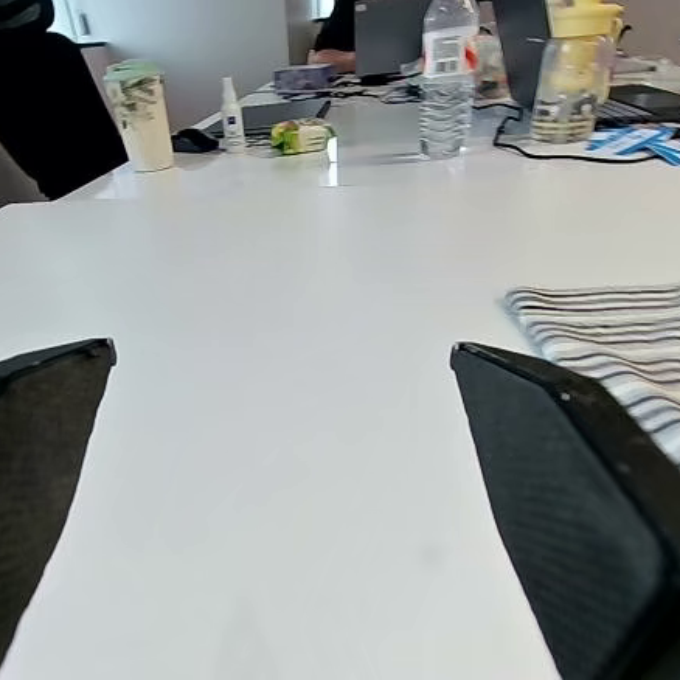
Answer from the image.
Quick one: is the cup at (142, 112) under 20 centimetres wide? Yes.
Depth to the cup at (142, 112), please. 72.4 centimetres.
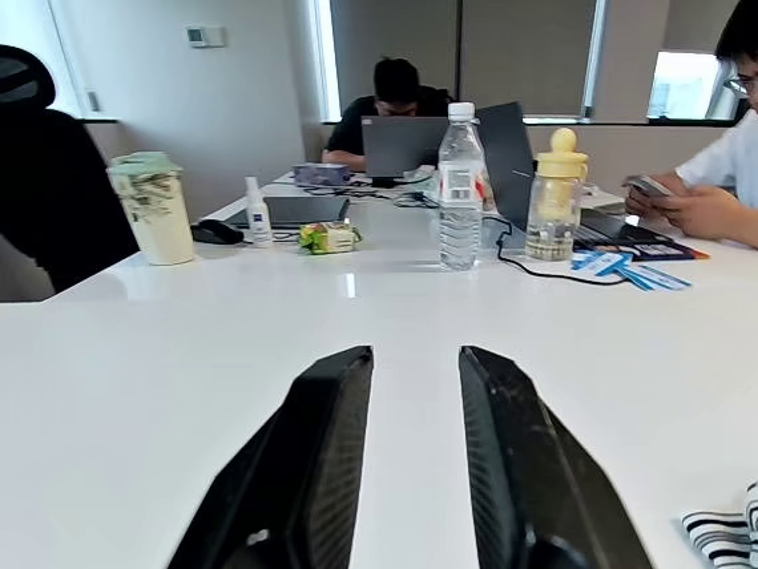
Depth to the cup at (156, 208), please. 58.9 centimetres.
